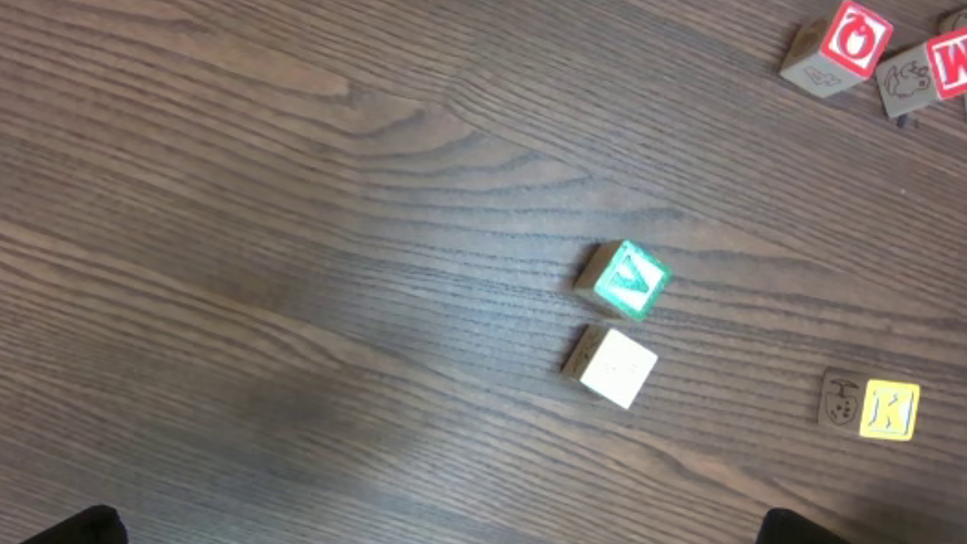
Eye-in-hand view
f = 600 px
Prompt: Say left or right: where is the gripper relative to the yellow block near (892,396) in the picture?
Response: Left.

Prompt: What direction should the gripper shift laterally to get closer to the green-faced block near (622,282)?
Response: Right.

Prompt: quick one: in the image, would the yellow block near (892,396) go down or up to get to the green-faced block near (622,282)?
Response: Up.

